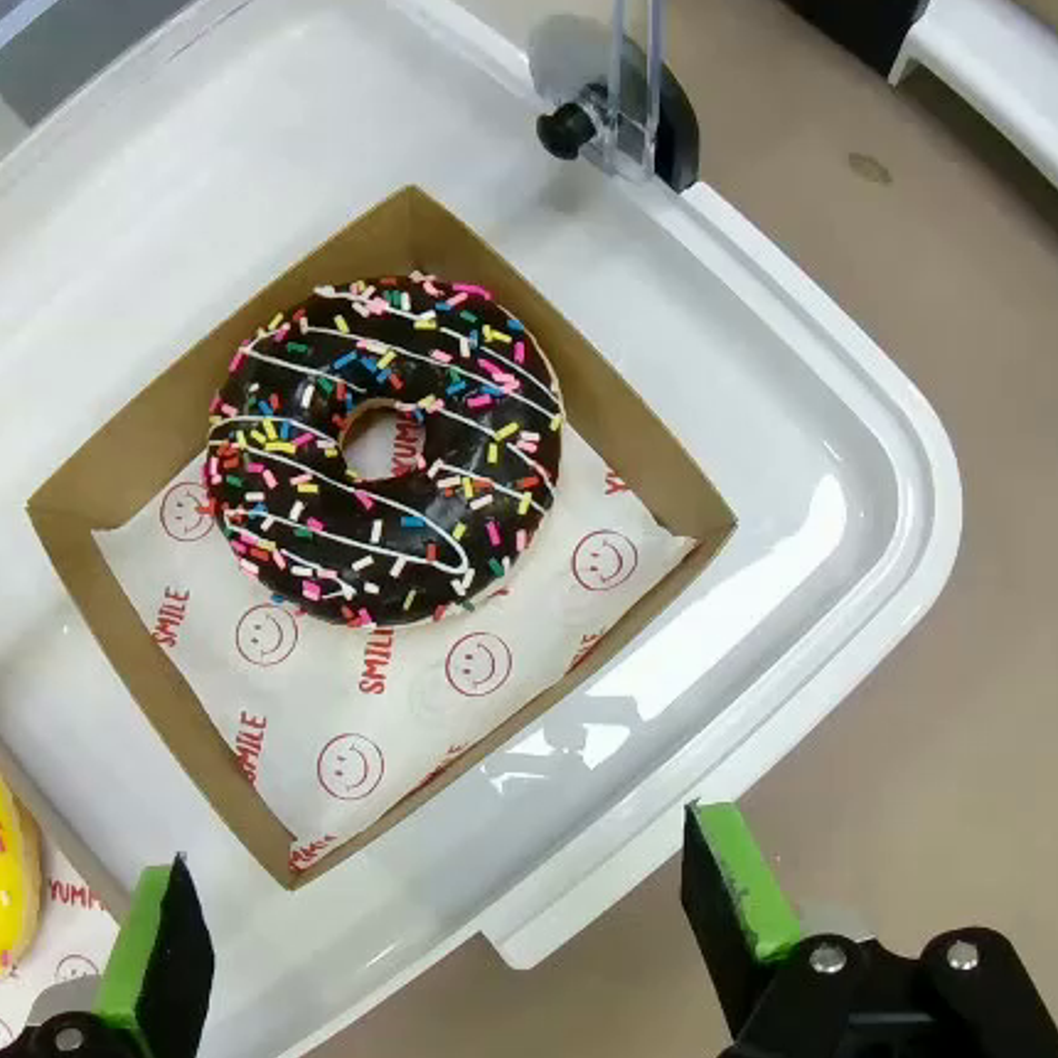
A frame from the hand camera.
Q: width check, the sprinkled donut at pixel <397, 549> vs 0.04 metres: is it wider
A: Yep
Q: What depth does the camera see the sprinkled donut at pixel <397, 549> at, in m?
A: 0.208 metres
